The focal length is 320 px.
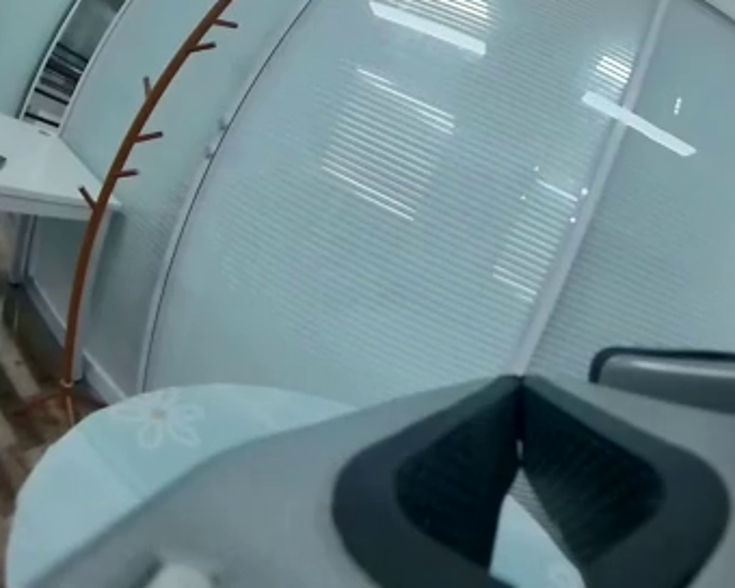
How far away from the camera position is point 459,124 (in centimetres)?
79.9

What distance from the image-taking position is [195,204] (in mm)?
1077

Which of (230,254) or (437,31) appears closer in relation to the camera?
(437,31)

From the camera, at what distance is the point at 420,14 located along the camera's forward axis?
79.0cm

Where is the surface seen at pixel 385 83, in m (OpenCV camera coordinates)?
(0.015, -0.605, 0.849)

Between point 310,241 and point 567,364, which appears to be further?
point 310,241

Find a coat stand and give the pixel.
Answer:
[132, 141]

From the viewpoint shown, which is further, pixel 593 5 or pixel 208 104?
pixel 208 104

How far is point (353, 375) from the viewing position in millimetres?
979

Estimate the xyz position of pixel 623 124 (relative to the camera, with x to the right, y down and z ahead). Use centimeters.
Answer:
(69.7, -47.4, 63.7)

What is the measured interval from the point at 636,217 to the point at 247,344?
1213 millimetres

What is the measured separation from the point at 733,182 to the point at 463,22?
3.364 feet

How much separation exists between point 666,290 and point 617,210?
286 mm

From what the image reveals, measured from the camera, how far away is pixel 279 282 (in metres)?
1.012

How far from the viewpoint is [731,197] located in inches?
21.18

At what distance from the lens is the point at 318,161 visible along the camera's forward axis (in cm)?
93.5

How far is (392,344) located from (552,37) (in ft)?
3.414

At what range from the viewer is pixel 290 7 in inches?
35.90
